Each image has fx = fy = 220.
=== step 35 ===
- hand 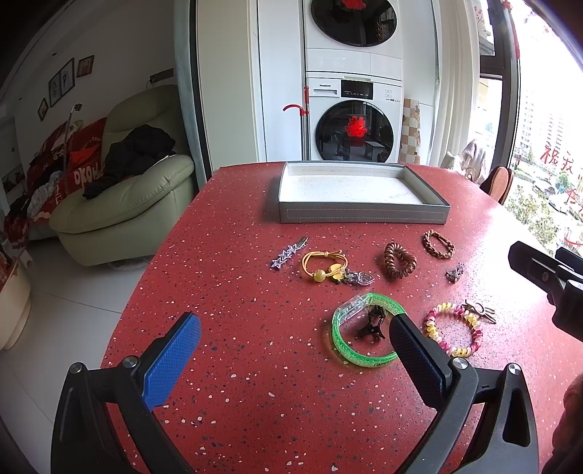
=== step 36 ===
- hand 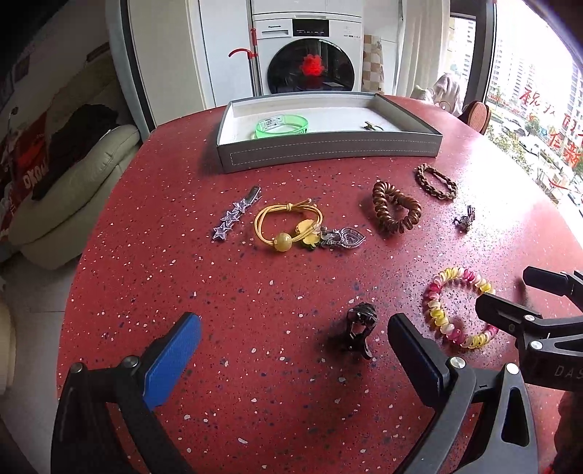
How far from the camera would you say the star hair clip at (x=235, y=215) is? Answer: approximately 18.2 cm
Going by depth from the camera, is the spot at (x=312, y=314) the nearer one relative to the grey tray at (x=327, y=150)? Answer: yep
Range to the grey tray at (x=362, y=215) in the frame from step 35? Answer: approximately 32.9 cm
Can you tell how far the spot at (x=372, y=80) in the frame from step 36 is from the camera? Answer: approximately 105.1 cm
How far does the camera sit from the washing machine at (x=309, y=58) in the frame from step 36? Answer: approximately 88.6 cm
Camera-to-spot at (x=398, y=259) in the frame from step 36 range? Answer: approximately 15.8 cm
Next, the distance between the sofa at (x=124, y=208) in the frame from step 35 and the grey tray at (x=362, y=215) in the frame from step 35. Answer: approximately 101.4 cm
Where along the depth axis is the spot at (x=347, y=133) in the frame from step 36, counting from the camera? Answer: approximately 21.8 cm
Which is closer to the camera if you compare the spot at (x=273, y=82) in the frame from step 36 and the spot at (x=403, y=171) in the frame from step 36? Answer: the spot at (x=403, y=171) in the frame from step 36
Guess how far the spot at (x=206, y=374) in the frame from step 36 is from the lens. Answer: approximately 11.4 cm
